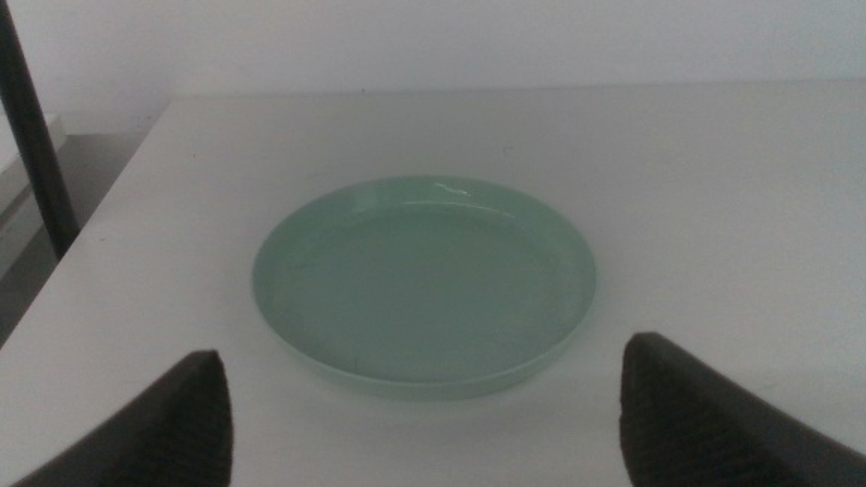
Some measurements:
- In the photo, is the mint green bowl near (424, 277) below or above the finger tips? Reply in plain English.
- The mint green bowl near (424, 277) appears above the finger tips in the photo.
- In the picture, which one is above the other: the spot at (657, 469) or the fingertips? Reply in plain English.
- In the picture, the fingertips are above the spot at (657, 469).
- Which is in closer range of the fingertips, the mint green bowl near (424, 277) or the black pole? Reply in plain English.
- Weighing the mint green bowl against the black pole, the one closer to the hand is the mint green bowl.
